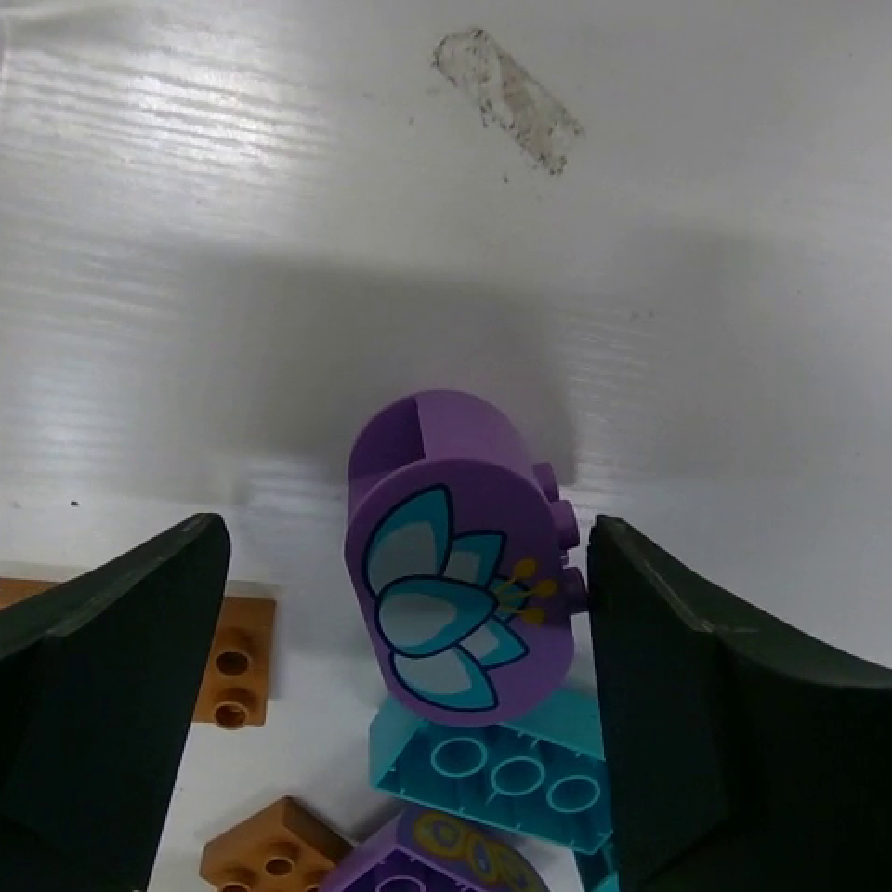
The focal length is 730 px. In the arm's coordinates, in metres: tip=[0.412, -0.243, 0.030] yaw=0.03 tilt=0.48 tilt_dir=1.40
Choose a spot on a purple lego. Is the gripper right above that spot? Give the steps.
Purple lego: pixel (461, 528)
Where the gripper would land: (388, 534)
Error right in the image ~ 0.011 m
Error up in the image ~ 0.012 m
Image right, in the arm's axes = (cos(yaw), sin(yaw)) = (cos(0.03), sin(0.03)) = (1.000, 0.030)
Image up, in the arm's axes = (-sin(yaw), cos(yaw)) = (-0.030, 1.000)
Move = error right * image right + error up * image up = 0.011 * (1.000, 0.030) + 0.012 * (-0.030, 1.000) = (0.011, 0.012) m
Goal = tip + move = (0.412, -0.243) + (0.011, 0.012) = (0.423, -0.231) m
Distance to move = sqrt(0.011**2 + 0.012**2) = 0.016 m
Lined up (within 0.02 m)? 0.016 < 0.02, so yes
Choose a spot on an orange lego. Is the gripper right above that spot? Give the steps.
Orange lego: pixel (279, 850)
Where the gripper would land: (388, 534)
Error right in the image ~ -0.030 m
Error up in the image ~ -0.101 m
Image right, in the arm's axes = (cos(yaw), sin(yaw)) = (cos(0.03), sin(0.03)) = (1.000, 0.030)
Image up, in the arm's axes = (-sin(yaw), cos(yaw)) = (-0.030, 1.000)
Move = error right * image right + error up * image up = -0.030 * (1.000, 0.030) + (-0.101) * (-0.030, 1.000) = (-0.027, -0.102) m
Goal = tip + move = (0.412, -0.243) + (-0.027, -0.102) = (0.385, -0.345) m
Distance to move = sqrt((-0.027)**2 + (-0.102)**2) = 0.106 m
Lined up (within 0.02 m)? 0.106 >= 0.02, so no
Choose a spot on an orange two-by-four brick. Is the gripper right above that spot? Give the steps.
Orange two-by-four brick: pixel (235, 688)
Where the gripper would land: (388, 534)
Error right in the image ~ -0.036 m
Error up in the image ~ -0.044 m
Image right, in the arm's axes = (cos(yaw), sin(yaw)) = (cos(0.03), sin(0.03)) = (1.000, 0.030)
Image up, in the arm's axes = (-sin(yaw), cos(yaw)) = (-0.030, 1.000)
Move = error right * image right + error up * image up = -0.036 * (1.000, 0.030) + (-0.044) * (-0.030, 1.000) = (-0.035, -0.045) m
Goal = tip + move = (0.412, -0.243) + (-0.035, -0.045) = (0.377, -0.288) m
Distance to move = sqrt((-0.035)**2 + (-0.045)**2) = 0.057 m
Lined up (within 0.02 m)? 0.057 >= 0.02, so no
